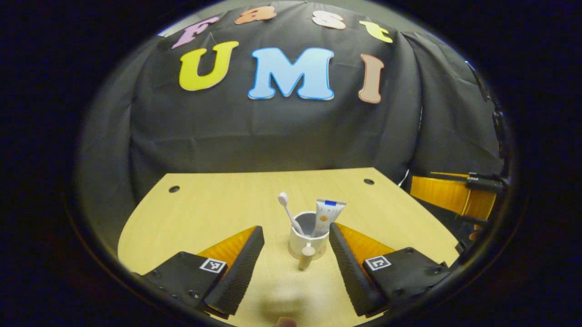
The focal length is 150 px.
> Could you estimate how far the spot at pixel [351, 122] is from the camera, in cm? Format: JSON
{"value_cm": 60.4}
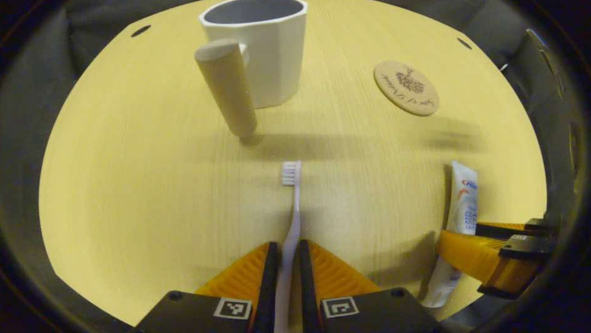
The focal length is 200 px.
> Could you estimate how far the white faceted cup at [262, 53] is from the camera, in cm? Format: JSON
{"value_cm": 10.9}
